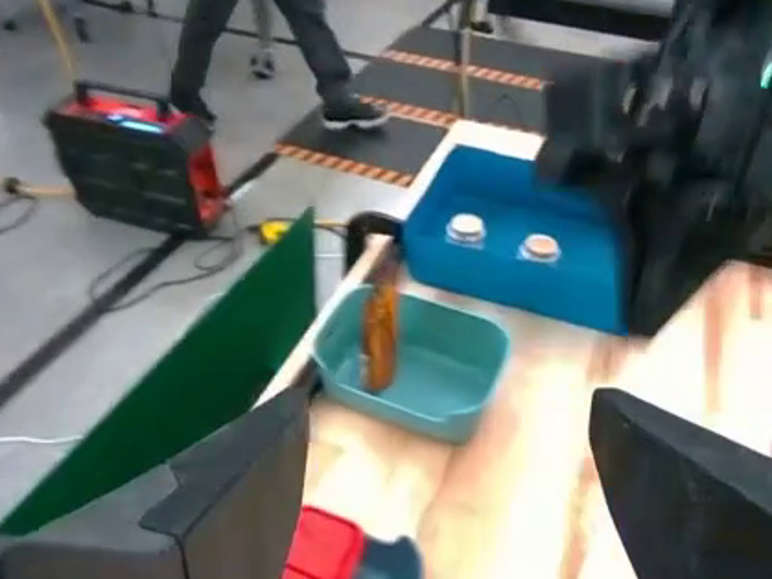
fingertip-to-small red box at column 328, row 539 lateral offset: 4.2 centimeters to the left
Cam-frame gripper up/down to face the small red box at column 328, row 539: down
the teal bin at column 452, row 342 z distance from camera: 54.4 centimeters
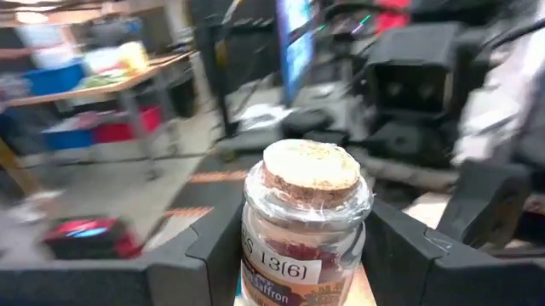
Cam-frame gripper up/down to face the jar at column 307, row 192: up
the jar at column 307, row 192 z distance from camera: 7.1 centimeters
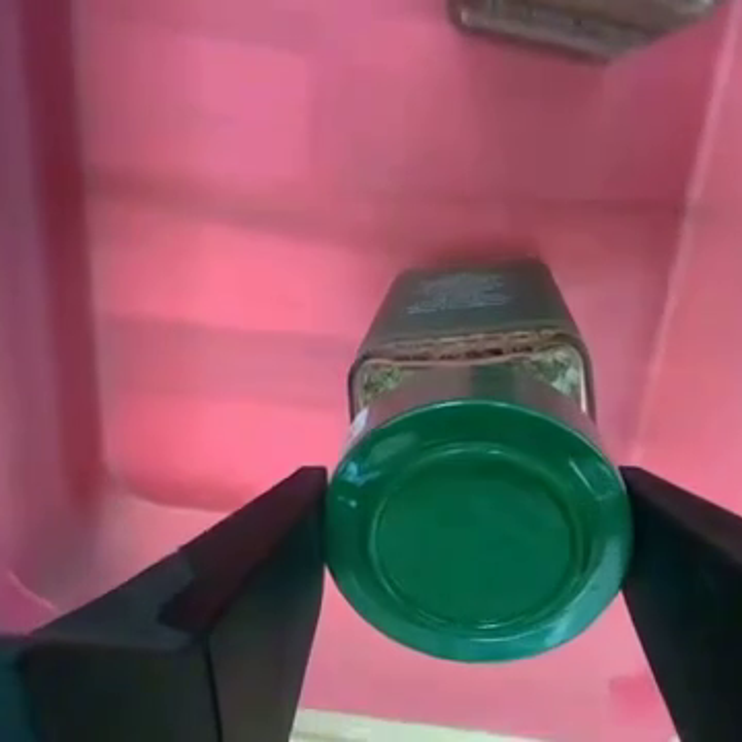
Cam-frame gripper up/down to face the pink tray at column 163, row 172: up
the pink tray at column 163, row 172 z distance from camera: 18.5 centimeters
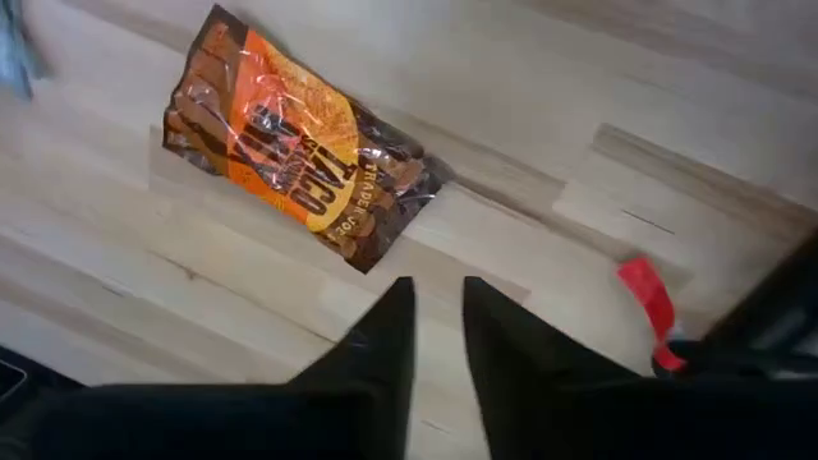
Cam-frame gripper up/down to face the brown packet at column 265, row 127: up
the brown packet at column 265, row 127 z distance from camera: 18.6 centimeters
